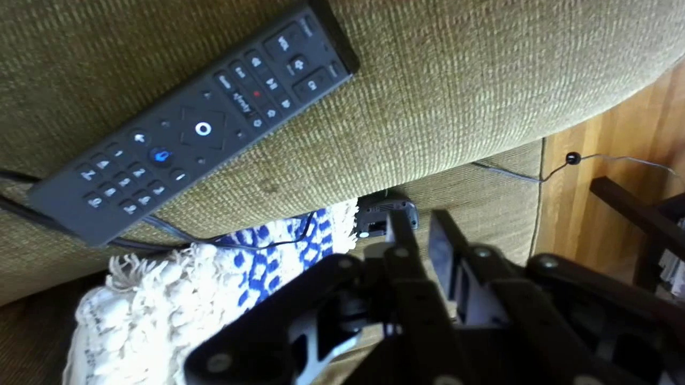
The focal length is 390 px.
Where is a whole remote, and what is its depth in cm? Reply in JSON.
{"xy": [291, 63], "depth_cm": 19.1}
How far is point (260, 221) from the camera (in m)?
0.30
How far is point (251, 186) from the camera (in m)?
0.26
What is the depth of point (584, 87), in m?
0.26
